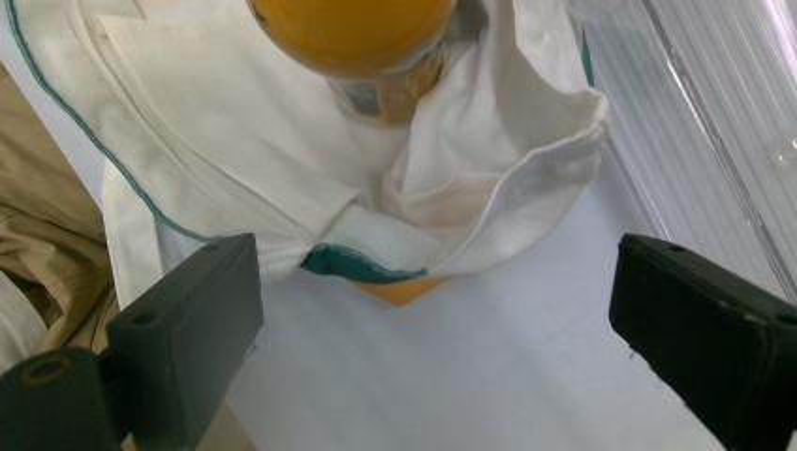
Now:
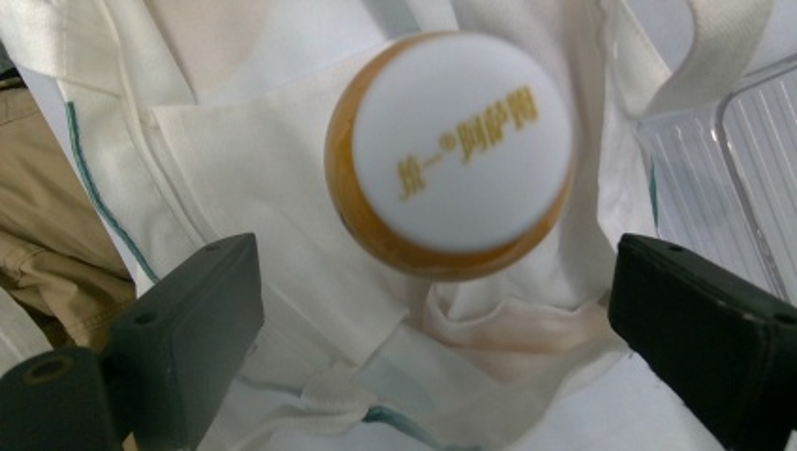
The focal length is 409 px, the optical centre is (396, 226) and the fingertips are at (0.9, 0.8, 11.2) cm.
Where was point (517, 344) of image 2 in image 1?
[471, 217]
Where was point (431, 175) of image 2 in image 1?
out of view
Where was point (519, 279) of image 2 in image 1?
[463, 143]
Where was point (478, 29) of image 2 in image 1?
out of view
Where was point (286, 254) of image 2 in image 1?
[240, 147]
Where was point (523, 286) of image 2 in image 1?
[468, 153]
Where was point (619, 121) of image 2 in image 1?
out of view
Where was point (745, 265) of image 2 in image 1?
[688, 135]
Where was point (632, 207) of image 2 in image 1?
[559, 51]
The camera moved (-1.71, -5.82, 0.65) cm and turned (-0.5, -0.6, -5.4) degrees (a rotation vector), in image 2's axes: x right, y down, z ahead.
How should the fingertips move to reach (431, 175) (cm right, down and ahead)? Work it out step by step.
Same point in image 1: out of view, so can't triangulate
Depth by eye ≈ 10.0 cm
Right of the camera = (x − centre x) × depth ÷ focal length = (431 − 396) × 10.0 ÷ 409 = 0.9 cm
Down from the camera = (y − centre y) × depth ÷ focal length = (175 − 226) × 10.0 ÷ 409 = -1.2 cm
Offset = (right, down, depth) − fingertips = (0.9, -1.2, 10.0) − (0.9, 0.8, 11.2) = (0.0, -2.0, -1.2) cm
If I closed now, would that point be between the fingertips? no
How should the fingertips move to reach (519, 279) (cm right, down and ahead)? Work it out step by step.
Same point in image 1: (463, 143)
Lens distortion: small
With the camera's turn undone = (463, 143) rotated by (0.5, 0.6, 5.4) degrees = (475, 146)
Parallax in y = 146 − 279 = -133 px
Pixels from centre = 146 − 226 = -80 px
Depth = (focal length × move down − pixels from centre × move ahead) ÷ parallax = (409 × (-5.82) − (-80) × 0.65) ÷ (-133) = (-2380.38 − (-52)) ÷ (-133) = -2328.38 ÷ (-133) = 17.5 cm
Right of the camera = (x − centre x) × depth ÷ focal length = (519 − 396) × 17.5 ÷ 409 = 5.3 cm
Down from the camera = (y − centre y) × depth ÷ focal length = (279 − 226) × 17.5 ÷ 409 = 2.3 cm
Offset = (right, down, depth) − fingertips = (5.3, 2.3, 17.5) − (0.9, 0.8, 11.2) = (4.4, 1.5, 6.3) cm
If I closed now, would that point be between the fingertips? no
